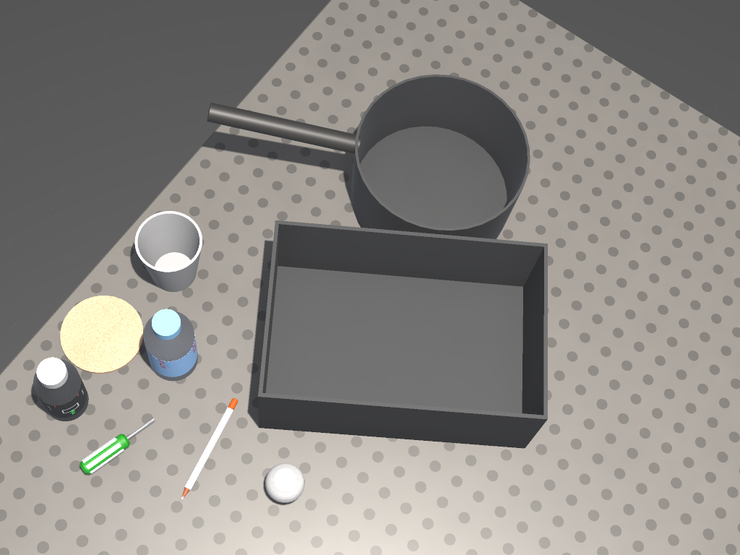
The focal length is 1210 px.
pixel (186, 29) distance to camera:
2.52 m.
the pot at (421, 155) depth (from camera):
1.49 m.
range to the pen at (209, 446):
1.33 m.
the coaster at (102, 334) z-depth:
1.37 m.
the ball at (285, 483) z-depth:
1.28 m.
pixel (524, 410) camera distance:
1.36 m.
